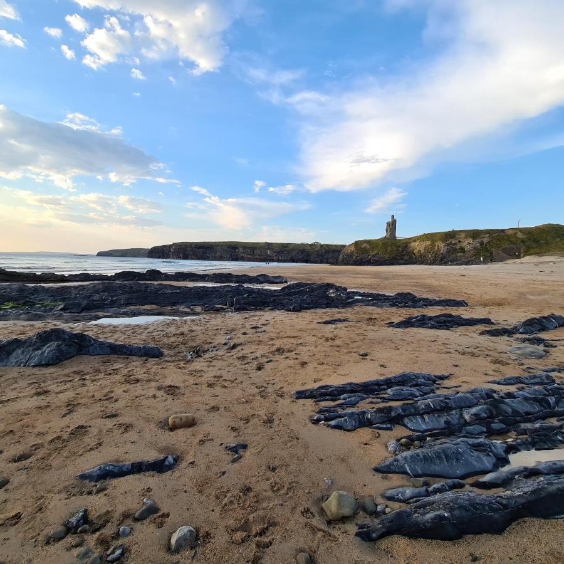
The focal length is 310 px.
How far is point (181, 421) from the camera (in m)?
4.434
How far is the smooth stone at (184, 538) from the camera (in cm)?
256.2
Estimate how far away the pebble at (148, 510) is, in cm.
286.1
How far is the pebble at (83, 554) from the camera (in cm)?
244.7
